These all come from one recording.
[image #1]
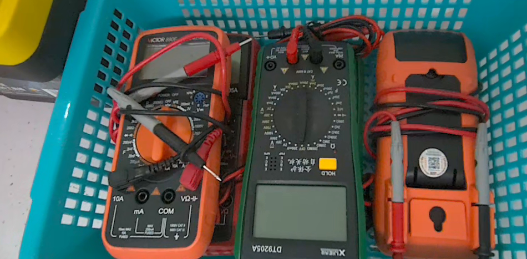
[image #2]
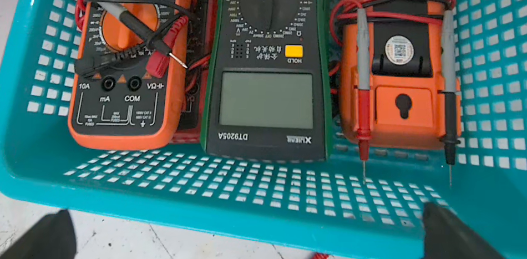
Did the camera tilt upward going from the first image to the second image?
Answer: no
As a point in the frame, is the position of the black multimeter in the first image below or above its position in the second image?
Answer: below
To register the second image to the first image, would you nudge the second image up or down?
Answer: down
